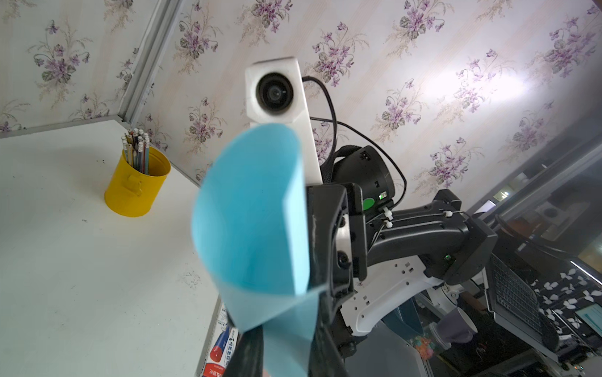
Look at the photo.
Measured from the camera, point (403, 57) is 0.684 m away.
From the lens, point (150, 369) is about 0.350 m away.
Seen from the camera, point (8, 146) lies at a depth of 0.429 m.
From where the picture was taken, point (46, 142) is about 0.488 m away.
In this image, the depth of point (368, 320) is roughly 0.492 m.
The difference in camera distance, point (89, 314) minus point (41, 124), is -0.183 m.
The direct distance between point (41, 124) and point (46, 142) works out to 0.080 m.
